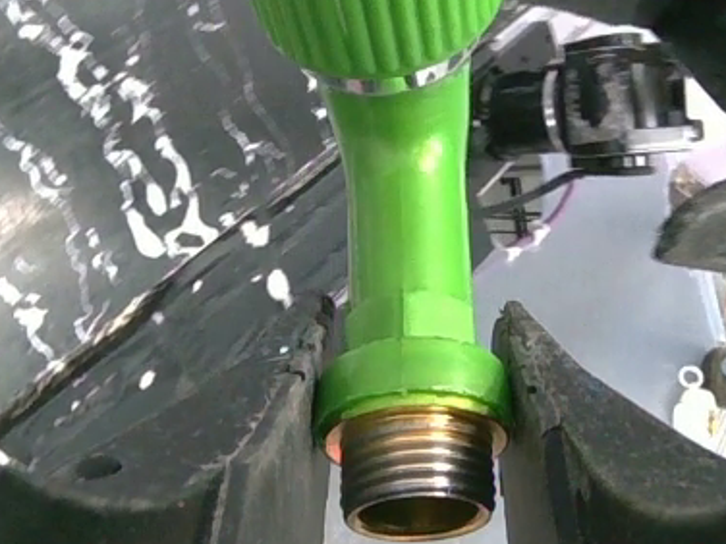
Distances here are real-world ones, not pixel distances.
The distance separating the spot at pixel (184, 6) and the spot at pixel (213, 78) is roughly 0.037 m.
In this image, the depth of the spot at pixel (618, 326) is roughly 0.757 m.
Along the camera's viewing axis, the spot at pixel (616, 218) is 0.752 m out.
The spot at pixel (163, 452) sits 0.080 m from the camera.
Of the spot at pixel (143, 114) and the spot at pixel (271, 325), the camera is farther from the spot at pixel (271, 325).
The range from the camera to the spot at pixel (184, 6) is 0.410 m.
